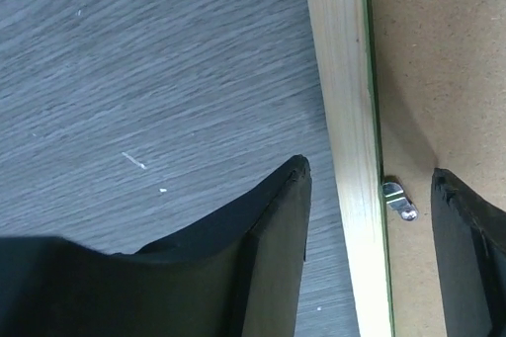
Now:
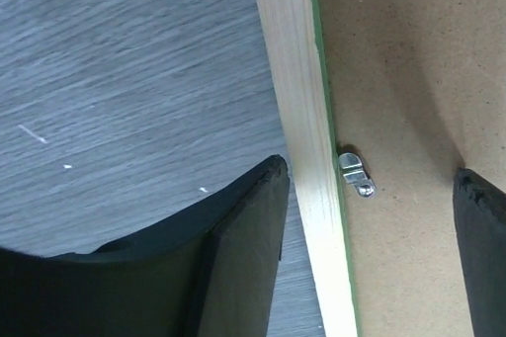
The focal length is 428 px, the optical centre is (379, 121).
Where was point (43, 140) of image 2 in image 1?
[143, 166]
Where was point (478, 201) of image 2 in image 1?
on the gripper
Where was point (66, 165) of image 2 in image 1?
[162, 189]
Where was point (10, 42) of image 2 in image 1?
[123, 77]
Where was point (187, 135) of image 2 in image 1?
[279, 159]
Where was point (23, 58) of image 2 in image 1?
[133, 92]
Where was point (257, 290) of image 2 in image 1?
on the gripper
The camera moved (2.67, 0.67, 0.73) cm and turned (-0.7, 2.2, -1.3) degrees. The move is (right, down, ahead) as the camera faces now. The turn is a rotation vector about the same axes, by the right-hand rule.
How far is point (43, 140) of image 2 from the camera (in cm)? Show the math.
Same point in image 1: (143, 166)
Lens distortion: small
Without the rotation = (143, 166) rotated by (0.7, -2.2, 1.3) degrees = (120, 156)
Disparity in x = 120 - 43 = 77 px
Pixels from centre = 120 - 379 = -259 px
Depth = (focal length · move right - pixels from centre · move ahead) / disparity = (428 · 2.67 - (-259) · 0.73) / 77 = (1142.76 - (-189.07)) / 77 = 1331.83 / 77 = 17.3 cm
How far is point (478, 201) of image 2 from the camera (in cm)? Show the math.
Same point in image 1: it moves with the camera, so can't triangulate
Depth by eye ≈ 11.2 cm
